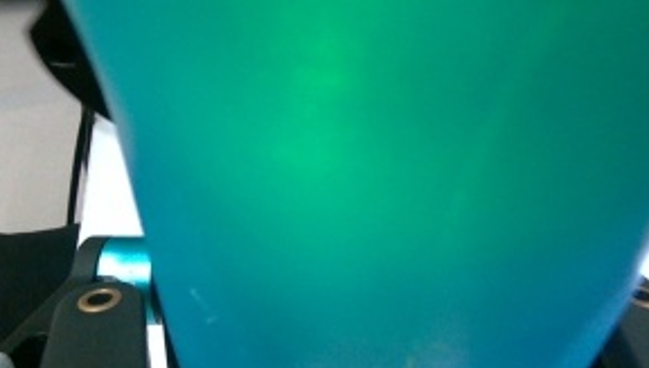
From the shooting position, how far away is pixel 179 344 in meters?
0.07

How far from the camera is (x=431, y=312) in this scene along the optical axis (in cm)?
5.4

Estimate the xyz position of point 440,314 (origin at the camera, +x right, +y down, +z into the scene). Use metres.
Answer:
(0.013, 0.014, 0.055)

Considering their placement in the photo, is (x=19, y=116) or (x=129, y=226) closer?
(x=129, y=226)

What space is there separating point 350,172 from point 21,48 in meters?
1.76

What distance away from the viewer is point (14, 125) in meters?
1.21

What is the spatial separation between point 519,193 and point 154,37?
0.114 ft

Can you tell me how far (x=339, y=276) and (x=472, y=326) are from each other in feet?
0.06

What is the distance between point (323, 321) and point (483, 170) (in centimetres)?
2.5

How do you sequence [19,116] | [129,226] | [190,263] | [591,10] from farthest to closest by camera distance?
[19,116] > [129,226] > [190,263] > [591,10]

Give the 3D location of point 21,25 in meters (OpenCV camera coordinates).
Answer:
(-1.022, -0.533, 1.566)

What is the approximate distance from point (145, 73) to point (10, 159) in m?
1.32

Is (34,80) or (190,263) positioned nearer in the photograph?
(190,263)

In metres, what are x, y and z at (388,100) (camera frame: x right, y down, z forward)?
(0.005, -0.007, 0.040)

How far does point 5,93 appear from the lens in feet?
4.27

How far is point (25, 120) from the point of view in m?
1.23

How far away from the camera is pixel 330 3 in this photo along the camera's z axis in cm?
3.6

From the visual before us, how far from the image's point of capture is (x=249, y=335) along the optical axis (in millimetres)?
60

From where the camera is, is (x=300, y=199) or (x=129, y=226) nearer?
(x=300, y=199)

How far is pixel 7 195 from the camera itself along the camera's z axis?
1046 millimetres

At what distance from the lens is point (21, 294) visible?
1.046 ft

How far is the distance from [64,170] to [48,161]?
0.06 m

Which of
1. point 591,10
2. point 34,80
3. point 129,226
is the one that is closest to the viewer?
point 591,10
